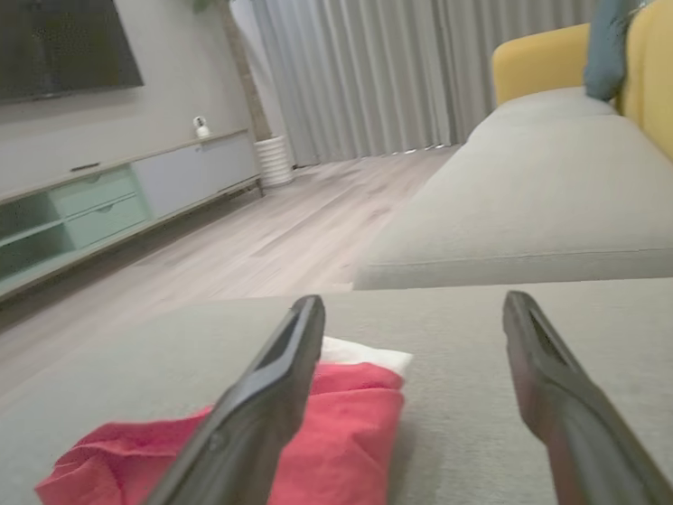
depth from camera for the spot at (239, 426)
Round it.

7 cm

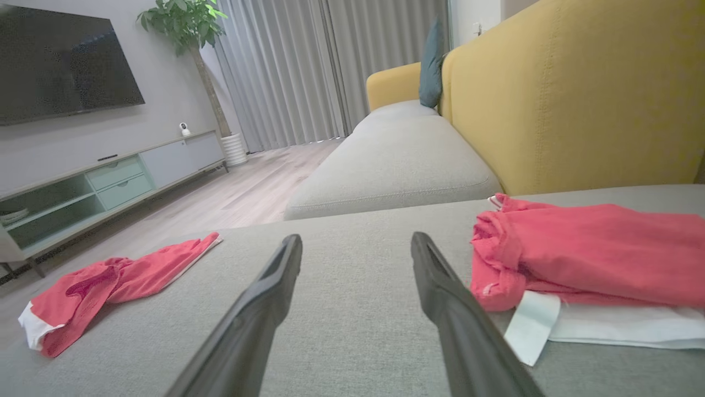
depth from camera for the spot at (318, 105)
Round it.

373 cm

